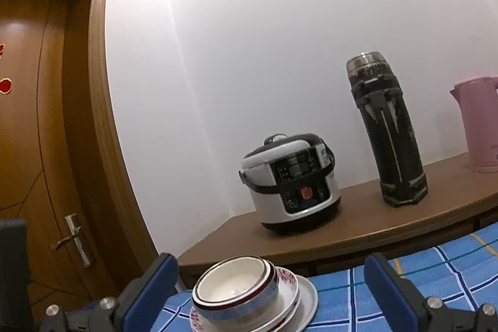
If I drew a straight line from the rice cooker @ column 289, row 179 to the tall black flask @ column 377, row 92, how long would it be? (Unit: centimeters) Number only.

25.2

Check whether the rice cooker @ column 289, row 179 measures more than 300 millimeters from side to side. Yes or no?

no

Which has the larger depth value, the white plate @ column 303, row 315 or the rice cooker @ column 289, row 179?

rice cooker

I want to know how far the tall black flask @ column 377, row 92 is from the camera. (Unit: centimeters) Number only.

37.0

